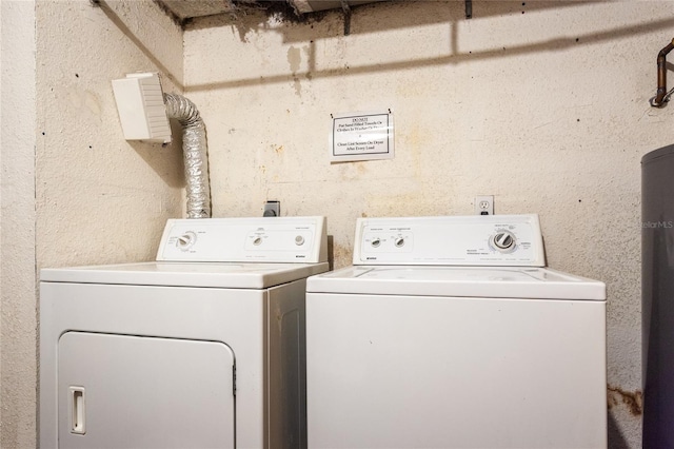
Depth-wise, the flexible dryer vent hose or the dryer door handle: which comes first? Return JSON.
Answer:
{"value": "dryer door handle"}
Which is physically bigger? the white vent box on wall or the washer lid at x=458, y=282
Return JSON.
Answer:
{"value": "washer lid"}
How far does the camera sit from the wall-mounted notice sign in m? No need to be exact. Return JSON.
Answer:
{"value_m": 1.9}
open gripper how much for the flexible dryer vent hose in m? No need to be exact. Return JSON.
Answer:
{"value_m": 0.1}
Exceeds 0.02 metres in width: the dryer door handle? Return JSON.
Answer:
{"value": true}
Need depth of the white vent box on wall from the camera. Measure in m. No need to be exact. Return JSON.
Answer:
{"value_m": 1.6}
